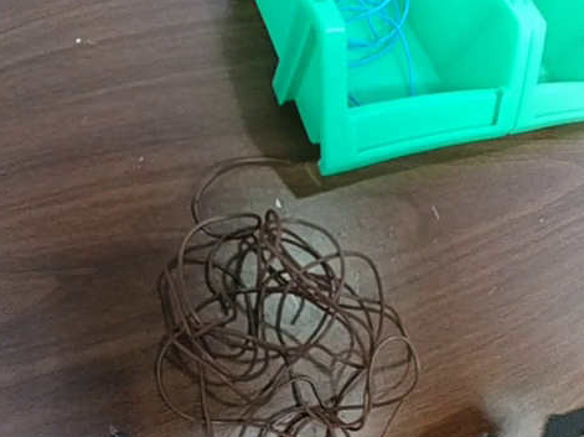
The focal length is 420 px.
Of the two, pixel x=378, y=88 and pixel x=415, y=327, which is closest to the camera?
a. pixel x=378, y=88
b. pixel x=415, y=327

b. pixel x=415, y=327

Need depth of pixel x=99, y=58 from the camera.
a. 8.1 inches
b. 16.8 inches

a. 8.1 inches

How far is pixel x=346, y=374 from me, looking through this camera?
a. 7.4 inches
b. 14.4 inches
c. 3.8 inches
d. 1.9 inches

a. 7.4 inches

